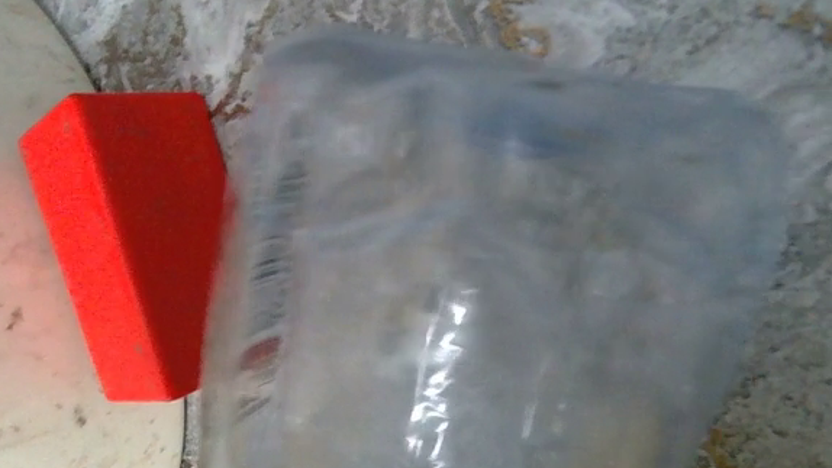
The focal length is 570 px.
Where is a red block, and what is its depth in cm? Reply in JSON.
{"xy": [128, 170], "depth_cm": 10.6}
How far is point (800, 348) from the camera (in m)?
0.068
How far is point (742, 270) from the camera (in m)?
0.069
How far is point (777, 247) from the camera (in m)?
0.067
